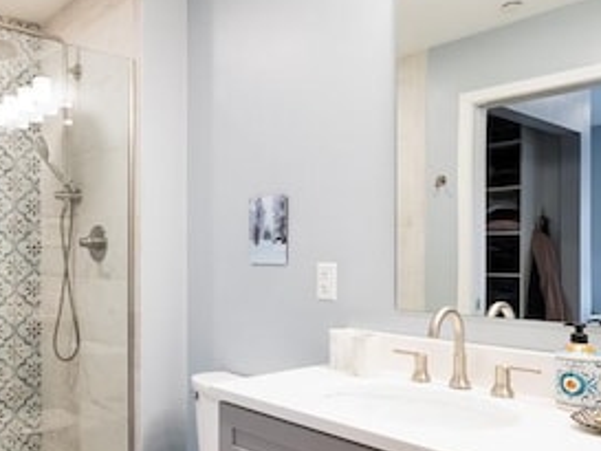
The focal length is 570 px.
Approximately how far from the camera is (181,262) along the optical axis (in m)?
2.36

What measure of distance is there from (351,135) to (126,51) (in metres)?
1.05

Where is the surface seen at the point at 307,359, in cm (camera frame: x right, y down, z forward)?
(0, 45, 195)

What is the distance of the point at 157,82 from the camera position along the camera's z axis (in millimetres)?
2290

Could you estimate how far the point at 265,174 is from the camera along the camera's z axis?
2.09m

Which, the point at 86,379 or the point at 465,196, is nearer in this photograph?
the point at 465,196

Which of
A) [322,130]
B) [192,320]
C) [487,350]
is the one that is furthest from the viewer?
[192,320]

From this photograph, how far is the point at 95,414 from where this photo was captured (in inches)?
88.0

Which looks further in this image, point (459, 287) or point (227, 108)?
point (227, 108)

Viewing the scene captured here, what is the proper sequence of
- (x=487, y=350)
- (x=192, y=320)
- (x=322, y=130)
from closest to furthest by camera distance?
(x=487, y=350) < (x=322, y=130) < (x=192, y=320)

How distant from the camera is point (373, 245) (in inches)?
71.9

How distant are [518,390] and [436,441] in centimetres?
49

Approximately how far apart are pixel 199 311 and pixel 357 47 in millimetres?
1131

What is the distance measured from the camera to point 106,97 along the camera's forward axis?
2.26m

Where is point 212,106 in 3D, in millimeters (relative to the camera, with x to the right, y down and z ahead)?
(-366, -465, 2275)

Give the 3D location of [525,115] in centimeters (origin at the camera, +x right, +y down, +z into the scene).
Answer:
(51, -26, 162)

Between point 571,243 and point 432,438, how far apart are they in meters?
0.64

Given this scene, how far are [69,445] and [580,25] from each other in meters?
2.19

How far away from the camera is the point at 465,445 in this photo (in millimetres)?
1098

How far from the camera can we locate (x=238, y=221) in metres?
2.17

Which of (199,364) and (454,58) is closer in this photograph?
(454,58)

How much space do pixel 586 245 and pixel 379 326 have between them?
21.7 inches

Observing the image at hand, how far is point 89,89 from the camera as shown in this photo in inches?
88.3
